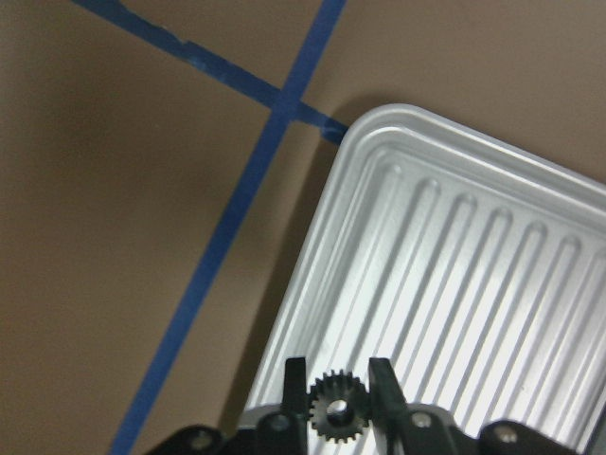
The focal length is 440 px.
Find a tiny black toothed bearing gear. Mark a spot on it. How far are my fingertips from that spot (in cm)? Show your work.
Where the fingertips would meet: pixel (337, 386), depth ~ 16.0 cm
Tiny black toothed bearing gear: pixel (339, 408), depth ~ 13.4 cm
Forward = object depth - fingertip depth = 13.4 - 16.0 = -2.6 cm
Right of the fingertips ~ -0.1 cm
Down from the fingertips ~ -0.3 cm
Distance = sqrt(forward**2 + right**2 + down**2) = sqrt((-2.6)**2 + (-0.1)**2 + (-0.3)**2) = 2.6 cm
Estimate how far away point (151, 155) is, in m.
0.222
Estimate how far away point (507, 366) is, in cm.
24.8
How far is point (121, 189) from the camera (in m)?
0.222
